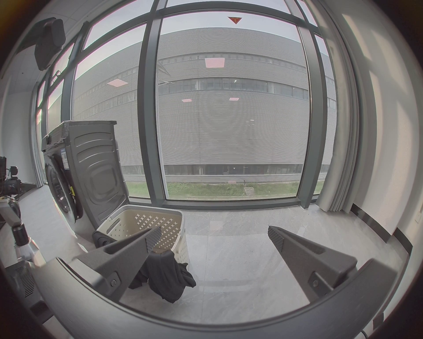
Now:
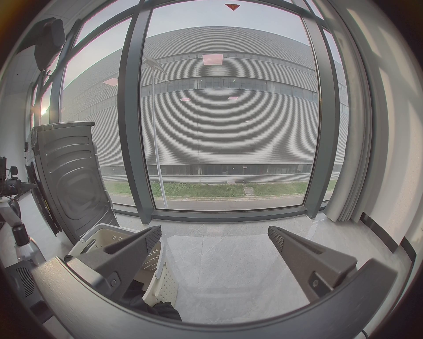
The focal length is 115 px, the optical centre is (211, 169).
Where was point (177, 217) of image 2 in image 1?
[185, 206]
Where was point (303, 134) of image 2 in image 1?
[295, 134]
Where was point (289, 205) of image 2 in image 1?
[284, 197]
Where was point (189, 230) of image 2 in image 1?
[196, 216]
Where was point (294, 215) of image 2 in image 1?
[288, 205]
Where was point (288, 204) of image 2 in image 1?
[283, 196]
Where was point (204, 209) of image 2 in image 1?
[209, 199]
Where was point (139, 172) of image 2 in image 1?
[154, 165]
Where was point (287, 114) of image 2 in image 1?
[281, 117]
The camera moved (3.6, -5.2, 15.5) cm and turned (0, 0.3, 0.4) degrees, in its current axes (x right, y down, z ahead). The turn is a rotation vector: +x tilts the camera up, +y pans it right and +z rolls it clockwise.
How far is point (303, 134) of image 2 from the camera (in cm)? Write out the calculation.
In image 1: (295, 134)
Lens distortion: too large to triangulate
Depth by eye ≈ 73.8 cm
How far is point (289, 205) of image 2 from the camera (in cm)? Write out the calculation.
In image 1: (284, 197)
Lens distortion: too large to triangulate
Depth by eye ≈ 94.0 cm
